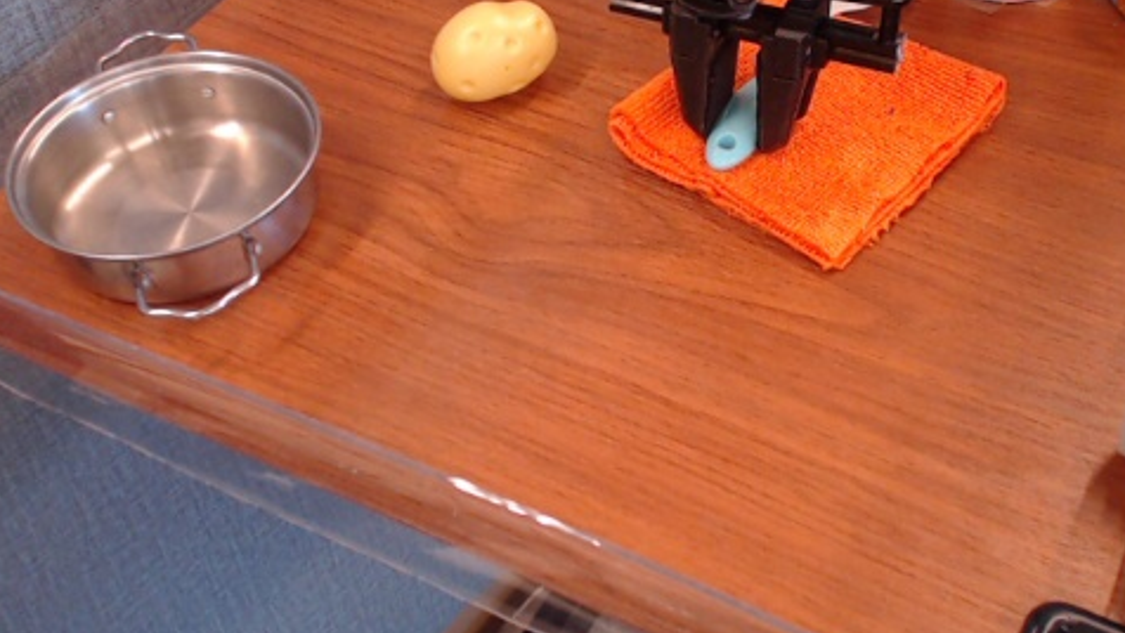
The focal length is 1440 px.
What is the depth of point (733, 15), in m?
0.47
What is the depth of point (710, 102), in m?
0.49
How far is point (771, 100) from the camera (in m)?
0.48
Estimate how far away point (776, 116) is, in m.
0.48
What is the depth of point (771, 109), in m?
0.48
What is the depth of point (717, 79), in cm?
49.3
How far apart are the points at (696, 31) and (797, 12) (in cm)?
3.4
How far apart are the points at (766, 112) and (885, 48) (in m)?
0.05
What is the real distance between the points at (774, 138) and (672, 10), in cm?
5.6
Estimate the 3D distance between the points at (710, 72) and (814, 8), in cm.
4.4
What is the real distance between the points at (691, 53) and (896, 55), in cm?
6.8
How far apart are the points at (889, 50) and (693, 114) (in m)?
0.07
